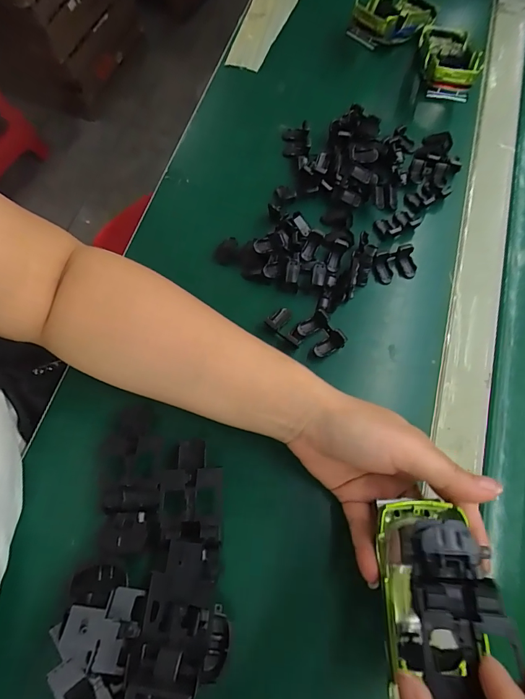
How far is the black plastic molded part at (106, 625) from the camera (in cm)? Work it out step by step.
Opposite edges: (120, 586), (95, 673)
Real span: about 5.5 cm
Span in the image = sqrt((120 - 95)^2 + (673 - 586)^2) = 91 px
Focal length: about 380 px
Distance from the camera = focal length * real span / span in the image = 380 * 5.5 / 91 = 23.0 cm
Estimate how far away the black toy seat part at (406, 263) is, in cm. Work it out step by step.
Opposite edges: (403, 244), (408, 279)
Real span: about 3.2 cm
Span in the image = sqrt((408 - 403)^2 + (279 - 244)^2) = 35 px
Distance from the camera = focal length * real span / span in the image = 380 * 3.2 / 35 = 34.7 cm
